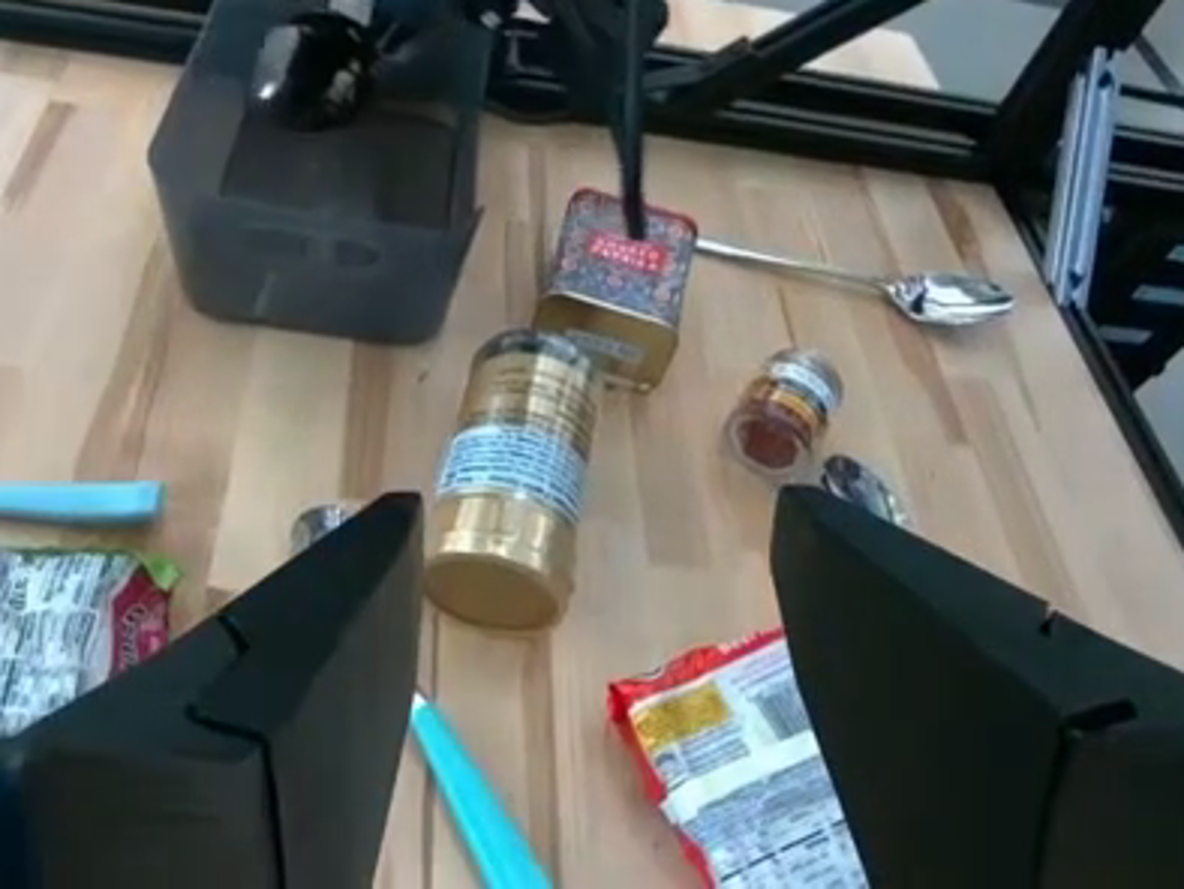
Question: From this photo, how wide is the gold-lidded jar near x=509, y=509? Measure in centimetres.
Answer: Around 5 centimetres

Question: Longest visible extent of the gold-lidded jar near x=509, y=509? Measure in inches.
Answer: Around 5 inches

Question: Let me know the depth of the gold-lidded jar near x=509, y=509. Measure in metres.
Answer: Around 0.35 metres

